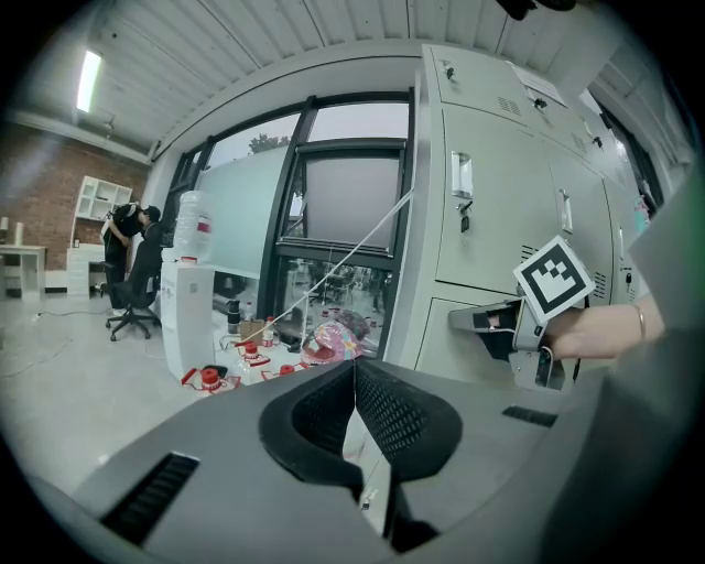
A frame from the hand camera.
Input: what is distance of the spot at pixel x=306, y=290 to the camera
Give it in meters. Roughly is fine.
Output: roughly 1.27 m
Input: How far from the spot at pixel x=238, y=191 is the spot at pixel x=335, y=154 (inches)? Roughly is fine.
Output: roughly 42 in
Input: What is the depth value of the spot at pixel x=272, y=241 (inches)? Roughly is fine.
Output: roughly 46 in
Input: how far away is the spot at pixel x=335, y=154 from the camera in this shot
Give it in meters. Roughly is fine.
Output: roughly 1.17 m
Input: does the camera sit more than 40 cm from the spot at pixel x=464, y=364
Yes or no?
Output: no
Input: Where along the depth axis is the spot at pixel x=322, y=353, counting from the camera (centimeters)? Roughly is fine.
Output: roughly 88 cm
